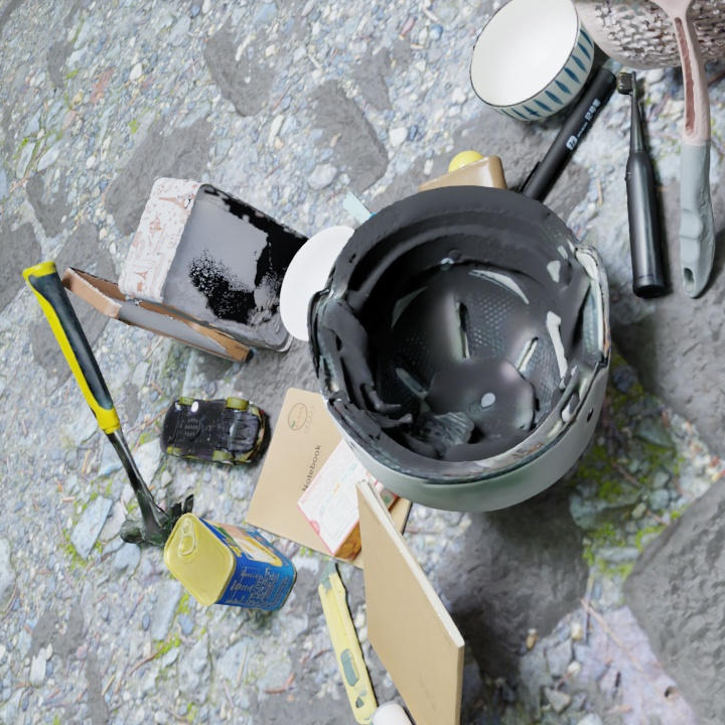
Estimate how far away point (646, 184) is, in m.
0.749
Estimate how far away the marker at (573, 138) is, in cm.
82.6
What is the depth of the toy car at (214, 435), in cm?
99.8
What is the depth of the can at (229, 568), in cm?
88.4
